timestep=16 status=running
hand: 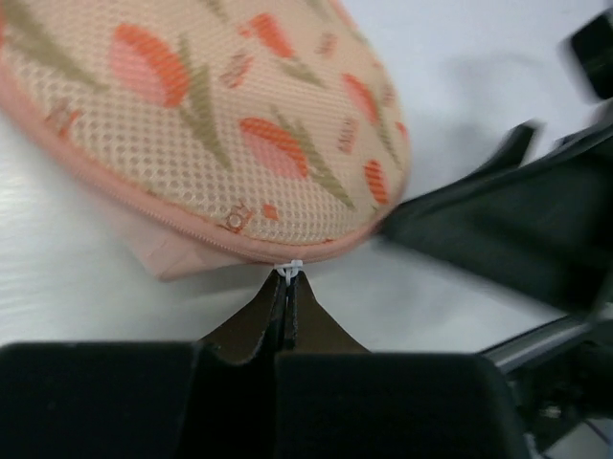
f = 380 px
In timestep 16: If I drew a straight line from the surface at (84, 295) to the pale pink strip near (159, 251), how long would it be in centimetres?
My estimate is 5.0 cm.
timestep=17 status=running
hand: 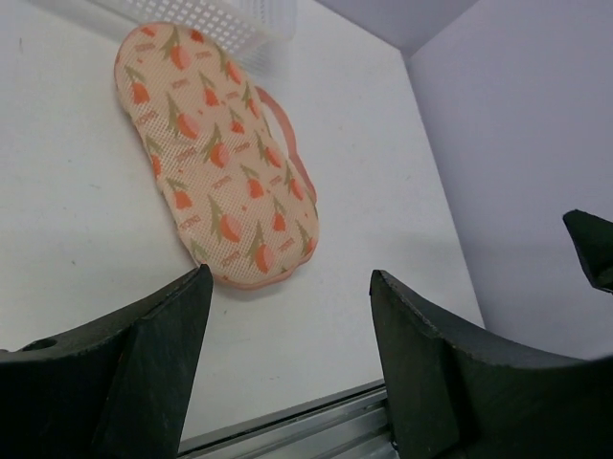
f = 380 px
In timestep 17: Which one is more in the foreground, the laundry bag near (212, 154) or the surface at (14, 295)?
The nearer one is the surface at (14, 295).
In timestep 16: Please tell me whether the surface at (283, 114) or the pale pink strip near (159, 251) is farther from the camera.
That would be the surface at (283, 114).
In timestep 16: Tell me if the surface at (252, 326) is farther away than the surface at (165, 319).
No
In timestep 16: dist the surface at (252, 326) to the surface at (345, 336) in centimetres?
Close to 2.2 cm.
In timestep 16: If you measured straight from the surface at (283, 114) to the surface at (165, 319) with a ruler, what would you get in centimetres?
Straight line: 11.2 cm.
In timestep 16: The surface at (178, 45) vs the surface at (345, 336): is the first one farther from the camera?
Yes
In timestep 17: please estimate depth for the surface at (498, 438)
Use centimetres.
Roughly 5.8 cm from the viewpoint.
